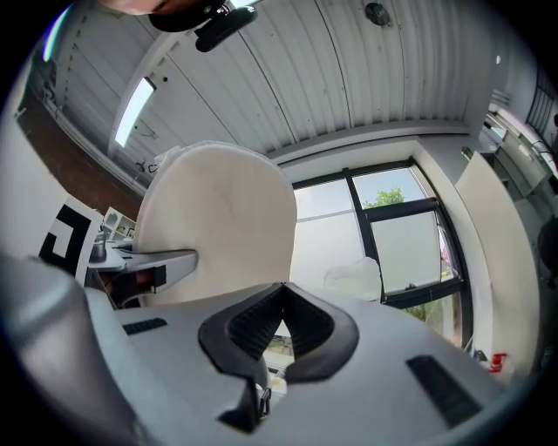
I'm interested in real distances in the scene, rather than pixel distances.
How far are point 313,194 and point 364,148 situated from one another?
0.782m

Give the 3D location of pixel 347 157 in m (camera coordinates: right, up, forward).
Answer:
(0.722, 0.698, 1.293)

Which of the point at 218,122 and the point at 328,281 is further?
the point at 218,122

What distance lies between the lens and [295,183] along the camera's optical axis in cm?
170.9

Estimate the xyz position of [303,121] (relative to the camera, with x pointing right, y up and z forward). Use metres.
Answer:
(0.236, 1.093, 1.246)

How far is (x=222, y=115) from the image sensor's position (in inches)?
46.11

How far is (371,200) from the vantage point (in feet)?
3.935

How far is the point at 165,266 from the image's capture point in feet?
0.277

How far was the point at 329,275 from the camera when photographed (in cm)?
53.8

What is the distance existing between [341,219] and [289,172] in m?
0.830

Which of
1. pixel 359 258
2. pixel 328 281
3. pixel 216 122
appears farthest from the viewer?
pixel 216 122

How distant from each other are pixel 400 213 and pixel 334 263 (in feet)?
2.571

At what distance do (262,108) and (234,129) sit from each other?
427mm

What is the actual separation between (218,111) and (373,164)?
6.192 feet

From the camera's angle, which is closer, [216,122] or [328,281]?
[328,281]

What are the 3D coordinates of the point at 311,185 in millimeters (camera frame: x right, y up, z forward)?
(368, 429, 1607)

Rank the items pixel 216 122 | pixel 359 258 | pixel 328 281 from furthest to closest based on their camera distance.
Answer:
pixel 216 122 > pixel 359 258 > pixel 328 281

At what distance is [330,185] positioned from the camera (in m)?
1.504

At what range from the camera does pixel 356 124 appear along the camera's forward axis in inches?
46.59

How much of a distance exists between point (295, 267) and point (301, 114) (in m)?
1.616

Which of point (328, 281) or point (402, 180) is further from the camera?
point (402, 180)

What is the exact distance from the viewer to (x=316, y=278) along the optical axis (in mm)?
1118

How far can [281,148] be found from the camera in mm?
1559
